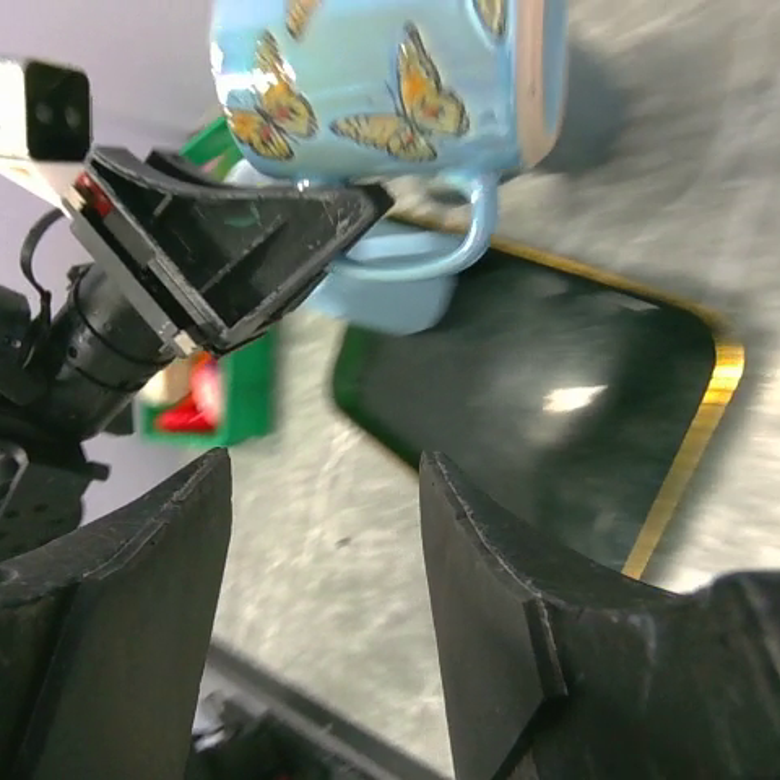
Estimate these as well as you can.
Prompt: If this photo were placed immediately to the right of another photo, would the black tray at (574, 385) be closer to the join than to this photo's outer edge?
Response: no

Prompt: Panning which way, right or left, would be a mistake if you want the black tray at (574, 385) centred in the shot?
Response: left

